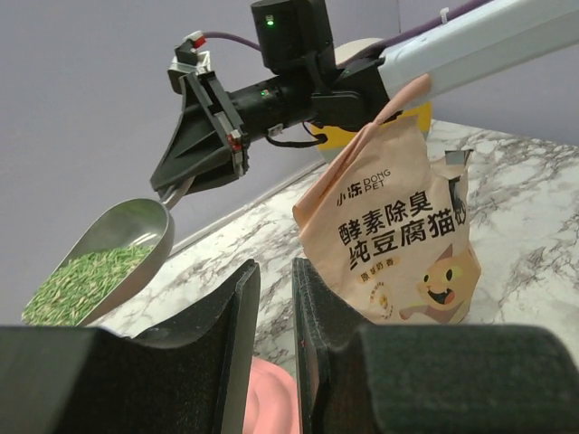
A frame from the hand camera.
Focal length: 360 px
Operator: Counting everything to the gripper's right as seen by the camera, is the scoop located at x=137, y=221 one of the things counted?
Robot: no
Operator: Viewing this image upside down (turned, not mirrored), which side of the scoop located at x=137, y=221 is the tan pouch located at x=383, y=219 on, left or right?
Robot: left
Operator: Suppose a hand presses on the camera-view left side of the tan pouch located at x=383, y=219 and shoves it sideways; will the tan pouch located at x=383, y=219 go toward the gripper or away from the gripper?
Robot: away from the gripper
